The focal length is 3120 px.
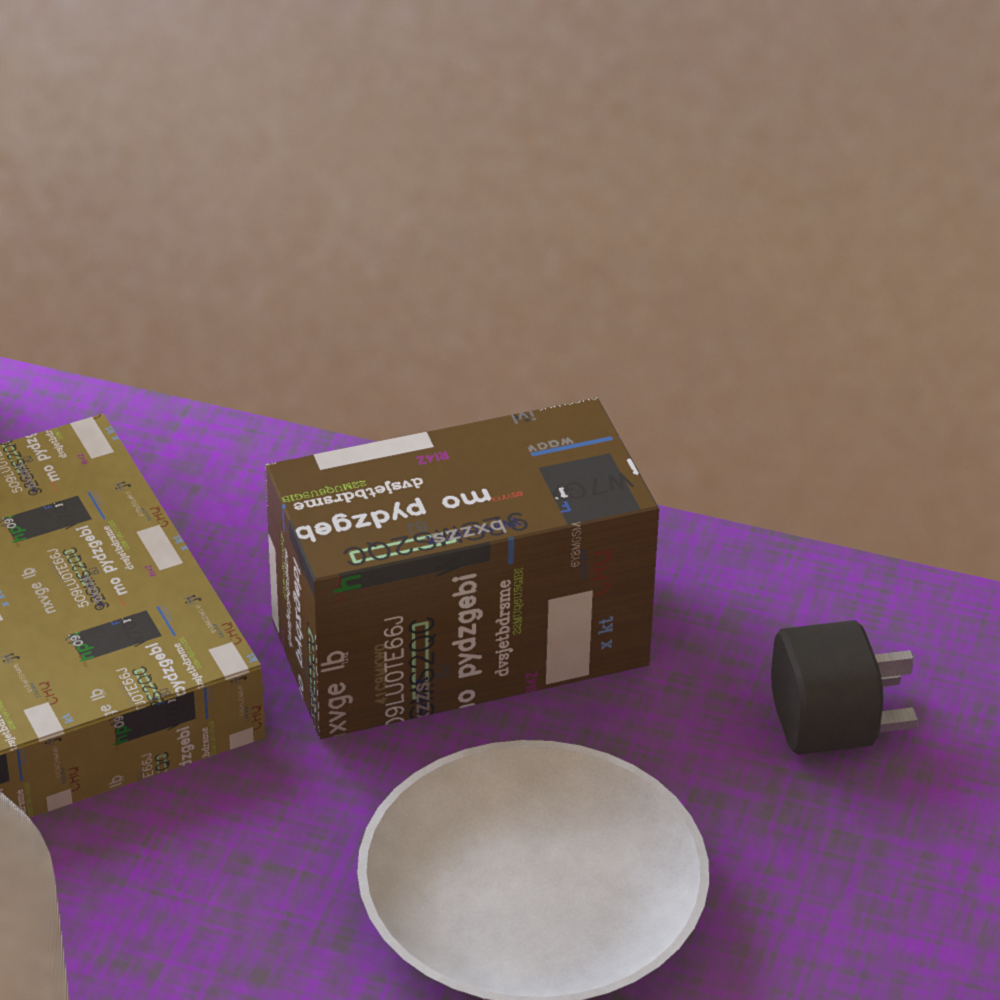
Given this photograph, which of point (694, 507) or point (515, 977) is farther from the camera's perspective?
point (694, 507)

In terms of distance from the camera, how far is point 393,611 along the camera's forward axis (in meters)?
1.08

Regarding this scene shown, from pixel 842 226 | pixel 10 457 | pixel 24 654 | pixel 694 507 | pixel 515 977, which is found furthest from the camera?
pixel 694 507

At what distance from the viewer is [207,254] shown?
58.53 inches

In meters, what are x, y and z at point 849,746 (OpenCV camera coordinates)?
(0.124, 0.087, 1.104)

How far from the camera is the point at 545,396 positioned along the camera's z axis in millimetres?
1476

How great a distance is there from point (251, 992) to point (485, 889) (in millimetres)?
88

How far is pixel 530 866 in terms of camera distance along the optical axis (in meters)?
1.06

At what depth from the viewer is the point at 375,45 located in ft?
4.52

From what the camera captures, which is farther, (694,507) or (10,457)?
(694,507)

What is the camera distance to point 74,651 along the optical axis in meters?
1.09

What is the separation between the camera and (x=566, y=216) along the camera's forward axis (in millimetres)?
1404

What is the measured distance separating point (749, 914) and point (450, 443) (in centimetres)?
20.0

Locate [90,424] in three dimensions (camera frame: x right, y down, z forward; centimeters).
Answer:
(-15.6, -2.9, 118.7)

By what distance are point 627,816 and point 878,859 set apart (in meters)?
0.09

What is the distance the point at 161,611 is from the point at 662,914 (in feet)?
0.70

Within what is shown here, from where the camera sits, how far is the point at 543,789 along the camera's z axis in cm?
108.3
